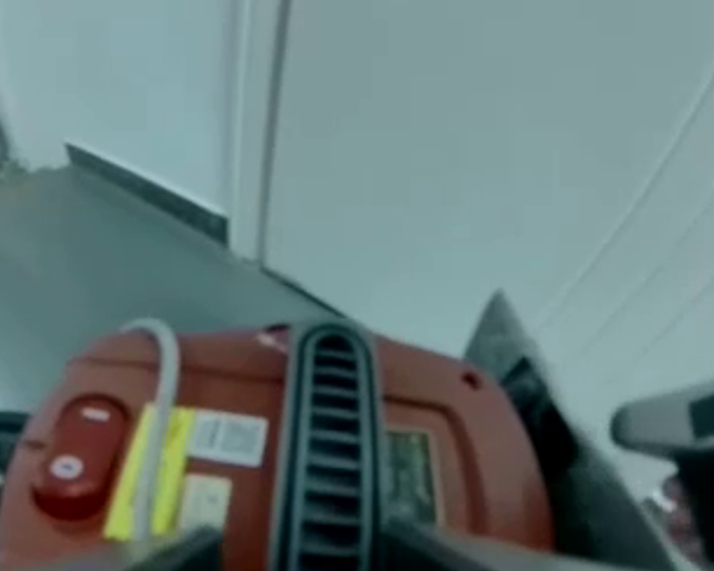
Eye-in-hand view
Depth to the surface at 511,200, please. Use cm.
50.7 centimetres
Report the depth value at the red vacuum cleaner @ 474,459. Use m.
0.143 metres
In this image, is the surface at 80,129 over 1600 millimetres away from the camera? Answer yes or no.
No
